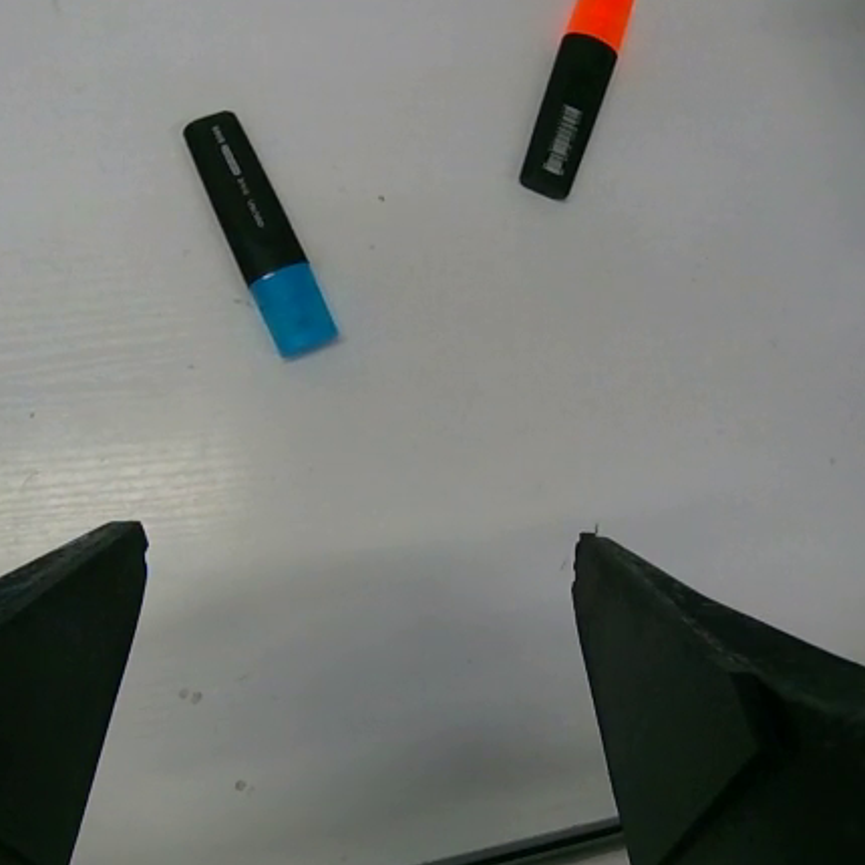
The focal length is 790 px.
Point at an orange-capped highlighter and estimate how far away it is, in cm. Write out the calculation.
Position in the image: (594, 35)
Edges: (550, 78), (602, 96)
Span in pixels = sqrt((602 - 550)**2 + (96 - 78)**2) = 55 px
Physical span ~ 2.5 cm
Depth = focal length * physical span / span in pixels = 790 * 2.5 / 55 = 35.9 cm
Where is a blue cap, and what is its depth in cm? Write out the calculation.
Position in the image: (290, 300)
Edges: (277, 272), (312, 348)
Span in pixels = sqrt((312 - 277)**2 + (348 - 272)**2) = 84 px
Physical span ~ 3.4 cm
Depth = focal length * physical span / span in pixels = 790 * 3.4 / 84 = 32.0 cm
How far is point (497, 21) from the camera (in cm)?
36.4
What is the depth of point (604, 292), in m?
0.36
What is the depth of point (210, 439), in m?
0.32
